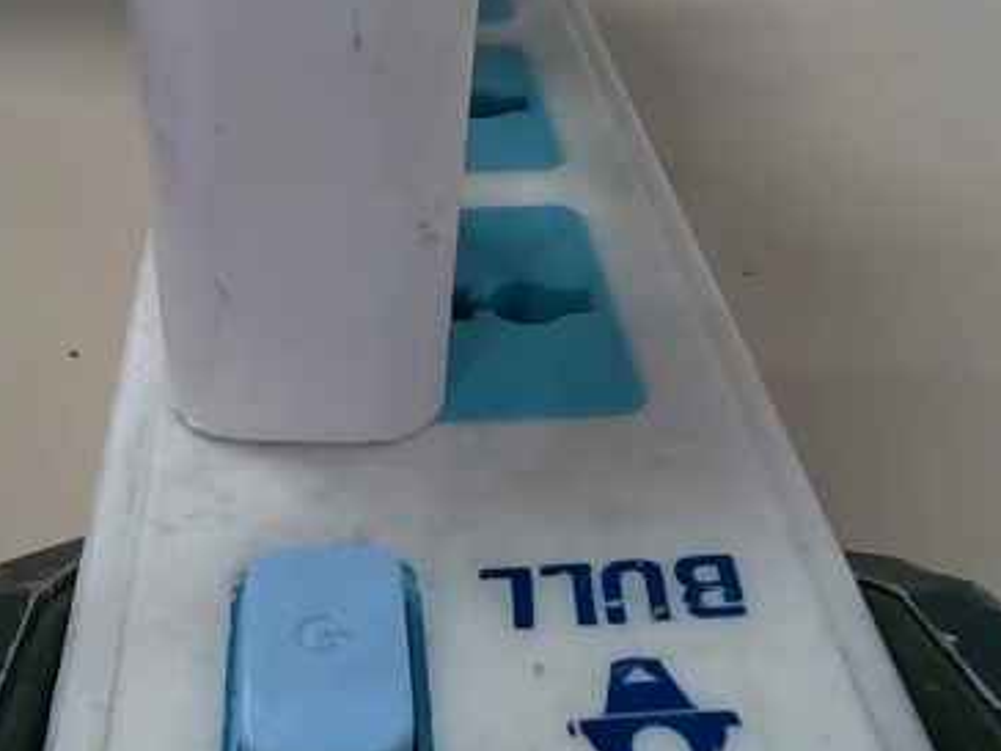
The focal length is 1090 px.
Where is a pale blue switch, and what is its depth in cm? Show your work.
Position in the image: (323, 642)
Endpoints: (238, 677), (411, 671)
Size in pixels = √((411 − 238)² + (677 − 671)²) = 173 px
True size ≈ 1.1 cm
Distance = focal length × true size / size in pixels = 1090 × 1.1 / 173 = 6.9 cm
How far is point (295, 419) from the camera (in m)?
0.085
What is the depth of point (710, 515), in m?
0.079
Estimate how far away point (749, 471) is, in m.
0.083
